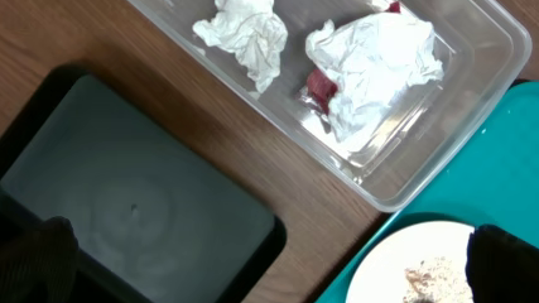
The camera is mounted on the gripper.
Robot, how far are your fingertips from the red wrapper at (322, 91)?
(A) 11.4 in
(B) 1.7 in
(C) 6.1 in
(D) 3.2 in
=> A
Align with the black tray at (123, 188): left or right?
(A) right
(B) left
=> B
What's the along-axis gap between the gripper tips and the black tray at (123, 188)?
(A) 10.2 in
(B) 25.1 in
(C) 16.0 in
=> A
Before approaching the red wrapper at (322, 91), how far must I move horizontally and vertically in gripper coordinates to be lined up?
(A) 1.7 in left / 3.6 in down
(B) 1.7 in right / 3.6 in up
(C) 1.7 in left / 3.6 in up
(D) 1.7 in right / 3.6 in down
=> D
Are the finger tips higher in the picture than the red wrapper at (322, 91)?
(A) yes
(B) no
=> B
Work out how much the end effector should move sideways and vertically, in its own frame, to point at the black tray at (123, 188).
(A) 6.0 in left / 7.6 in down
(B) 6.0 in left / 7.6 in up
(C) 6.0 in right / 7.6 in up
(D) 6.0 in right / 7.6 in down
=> A
